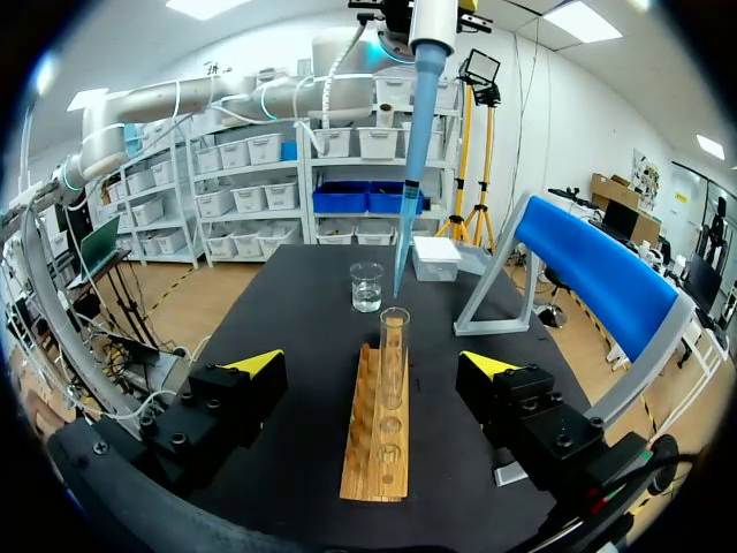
line length the test tube at pixel (394, 355) to the point at (229, 251) (cm): 230
line length the point at (547, 174) to the point at (180, 251) (cm): 436
line length the point at (405, 99) to the point at (289, 250) (cm): 147
line length the point at (438, 189) to the point at (531, 174) (cm): 114
estimated depth of the test tube at pixel (394, 355) (cm): 19
lens-to-point at (180, 251) distance (cm): 221
